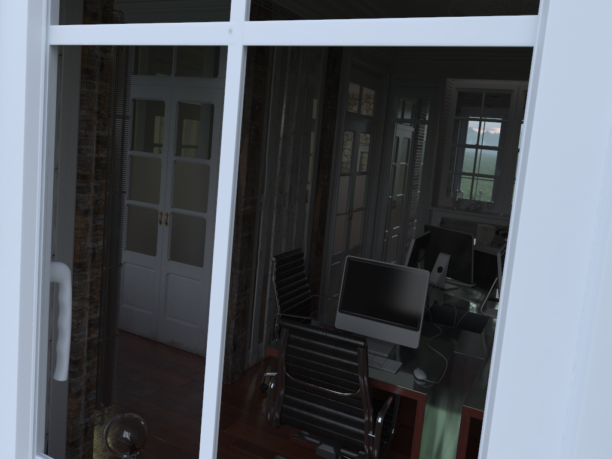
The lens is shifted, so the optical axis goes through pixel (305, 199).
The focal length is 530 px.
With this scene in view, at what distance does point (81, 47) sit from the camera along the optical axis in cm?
252

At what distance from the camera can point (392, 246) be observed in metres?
7.37

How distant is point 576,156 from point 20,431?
2.32ft

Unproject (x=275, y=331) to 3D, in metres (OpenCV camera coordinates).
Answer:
(-0.21, 0.91, 3.67)

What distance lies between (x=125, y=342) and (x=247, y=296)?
52.0 inches

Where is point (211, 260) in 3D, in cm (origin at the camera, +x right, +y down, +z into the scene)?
(-76, 49, 424)

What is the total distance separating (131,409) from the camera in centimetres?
346

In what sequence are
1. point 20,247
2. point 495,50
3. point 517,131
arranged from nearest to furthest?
point 20,247
point 495,50
point 517,131

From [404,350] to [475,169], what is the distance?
145 inches

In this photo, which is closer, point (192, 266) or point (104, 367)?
point (104, 367)

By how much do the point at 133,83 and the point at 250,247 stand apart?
181 centimetres

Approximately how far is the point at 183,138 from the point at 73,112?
5.95 feet

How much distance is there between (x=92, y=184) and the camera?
266cm

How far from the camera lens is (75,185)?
260 cm

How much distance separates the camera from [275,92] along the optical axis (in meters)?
4.02

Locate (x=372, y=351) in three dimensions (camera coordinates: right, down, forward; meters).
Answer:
(0.36, 0.83, 2.89)

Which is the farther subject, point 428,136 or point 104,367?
point 428,136

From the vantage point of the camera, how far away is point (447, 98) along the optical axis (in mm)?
6103

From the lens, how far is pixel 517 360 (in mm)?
390

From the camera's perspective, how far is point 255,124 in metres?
3.75

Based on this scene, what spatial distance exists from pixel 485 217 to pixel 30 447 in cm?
580

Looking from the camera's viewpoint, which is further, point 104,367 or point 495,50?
point 495,50

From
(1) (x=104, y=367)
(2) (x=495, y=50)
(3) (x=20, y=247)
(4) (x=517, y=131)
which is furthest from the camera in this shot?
(4) (x=517, y=131)
